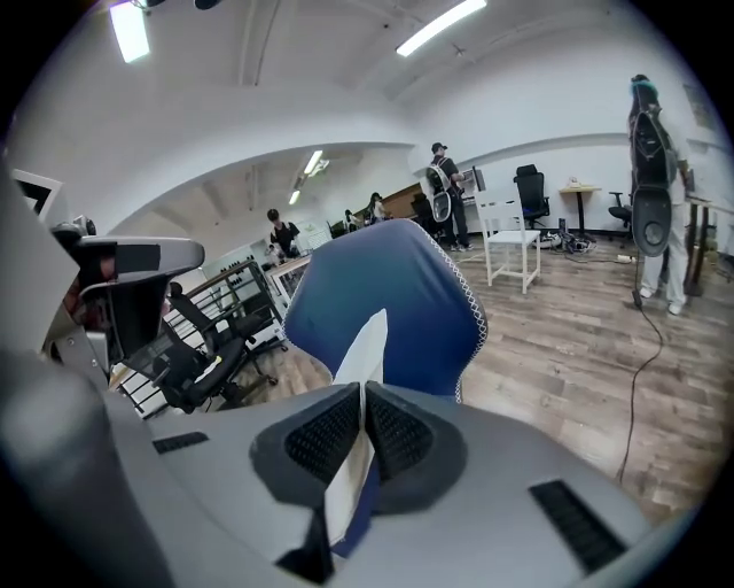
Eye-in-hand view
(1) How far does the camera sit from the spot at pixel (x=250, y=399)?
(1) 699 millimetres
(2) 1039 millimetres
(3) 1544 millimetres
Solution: 2
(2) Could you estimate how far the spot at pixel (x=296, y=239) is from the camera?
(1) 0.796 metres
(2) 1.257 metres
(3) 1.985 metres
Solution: 3
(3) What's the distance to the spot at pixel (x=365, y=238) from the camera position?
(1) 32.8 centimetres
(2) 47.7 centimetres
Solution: 1
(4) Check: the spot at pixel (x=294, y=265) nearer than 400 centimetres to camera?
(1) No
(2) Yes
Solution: 2
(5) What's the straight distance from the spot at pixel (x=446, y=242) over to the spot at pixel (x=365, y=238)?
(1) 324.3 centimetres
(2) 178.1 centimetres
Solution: 1
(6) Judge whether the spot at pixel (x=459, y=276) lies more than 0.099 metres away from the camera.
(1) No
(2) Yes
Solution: 2
